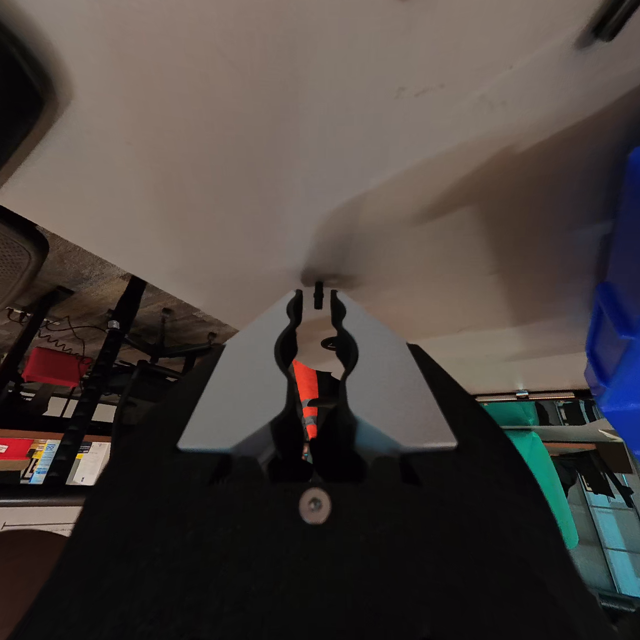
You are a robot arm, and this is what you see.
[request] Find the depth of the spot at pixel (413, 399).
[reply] 7.5 centimetres
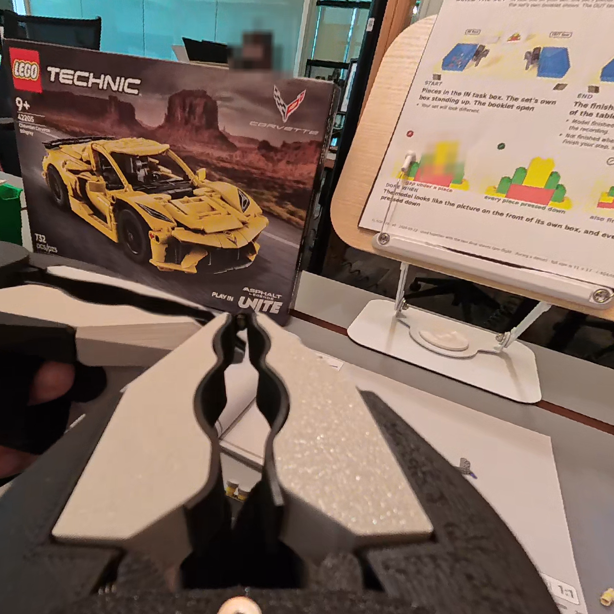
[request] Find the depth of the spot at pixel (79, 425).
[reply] 7.5 centimetres
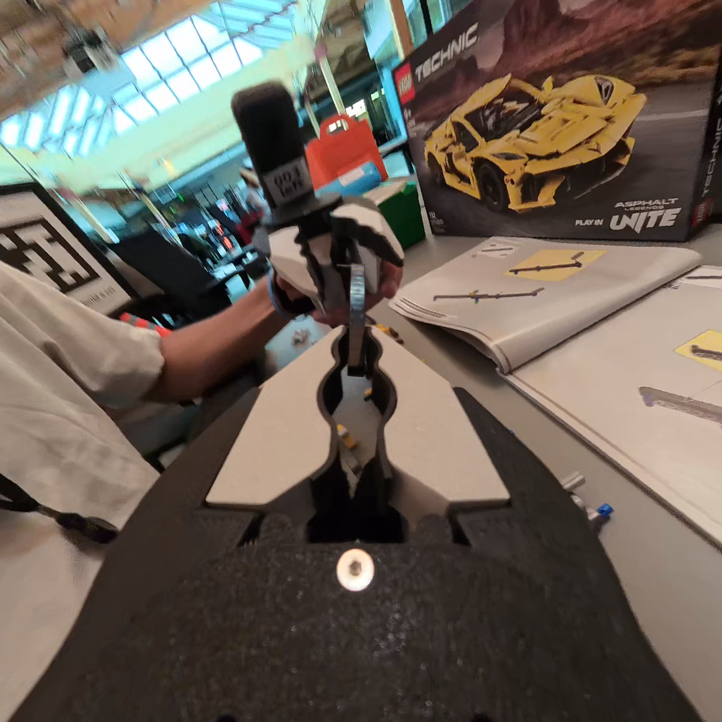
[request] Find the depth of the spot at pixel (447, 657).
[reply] 4.1 centimetres
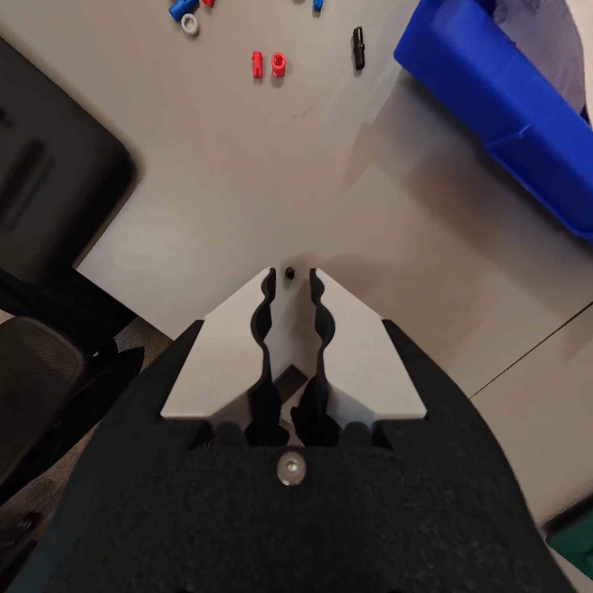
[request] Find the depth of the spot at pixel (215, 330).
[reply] 9.0 centimetres
